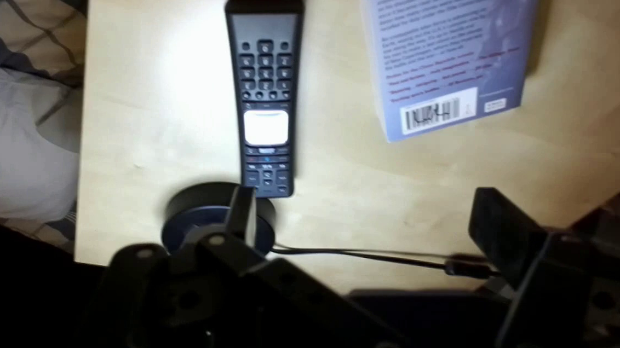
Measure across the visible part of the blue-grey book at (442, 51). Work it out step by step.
True span ~ 11.2 cm
Edge pixels: (372, 51), (529, 51)
Span in the image = 529 - 372 = 157 px
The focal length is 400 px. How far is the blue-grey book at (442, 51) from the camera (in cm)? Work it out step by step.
Depth = focal length * true span / span in the image = 400 * 11.2 / 157 = 28.5 cm
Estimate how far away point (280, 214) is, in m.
0.443
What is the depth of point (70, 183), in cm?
90.8
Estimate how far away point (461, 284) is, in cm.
58.3
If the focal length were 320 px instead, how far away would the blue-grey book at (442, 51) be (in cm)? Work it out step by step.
Depth = focal length * true span / span in the image = 320 * 11.2 / 157 = 22.8 cm
